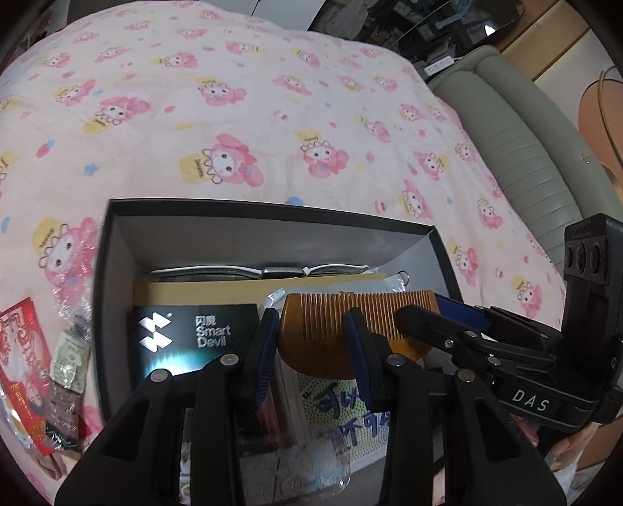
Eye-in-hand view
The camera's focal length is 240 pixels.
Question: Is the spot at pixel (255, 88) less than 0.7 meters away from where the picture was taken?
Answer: Yes

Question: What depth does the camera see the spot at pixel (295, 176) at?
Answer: Approximately 0.309 meters

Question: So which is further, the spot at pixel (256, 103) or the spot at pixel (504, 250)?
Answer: The spot at pixel (504, 250)

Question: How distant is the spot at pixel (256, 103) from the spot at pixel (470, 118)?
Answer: Approximately 0.915 meters

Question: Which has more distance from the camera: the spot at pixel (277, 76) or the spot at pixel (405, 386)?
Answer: The spot at pixel (277, 76)

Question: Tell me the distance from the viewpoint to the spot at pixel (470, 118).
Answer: Approximately 0.715 meters

